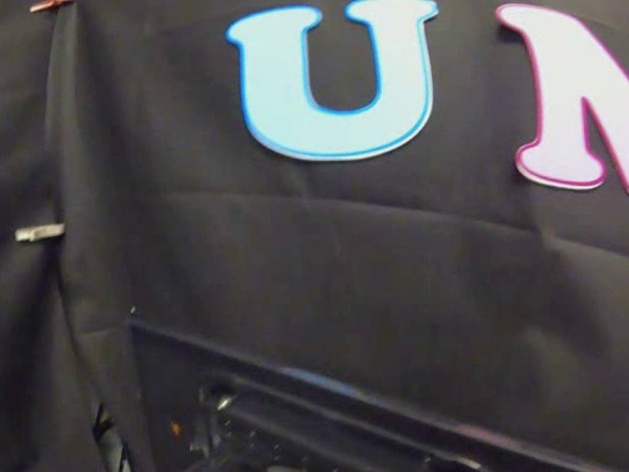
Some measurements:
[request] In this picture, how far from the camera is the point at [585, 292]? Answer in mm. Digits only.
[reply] 450
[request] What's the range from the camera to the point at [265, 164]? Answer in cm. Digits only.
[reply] 62.7
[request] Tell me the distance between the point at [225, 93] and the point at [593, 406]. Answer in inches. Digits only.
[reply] 30.9
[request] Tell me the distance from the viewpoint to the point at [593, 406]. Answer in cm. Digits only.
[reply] 43.8
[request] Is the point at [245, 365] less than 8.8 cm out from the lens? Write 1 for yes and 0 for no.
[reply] 0
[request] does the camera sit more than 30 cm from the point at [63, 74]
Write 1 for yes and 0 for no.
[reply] 1
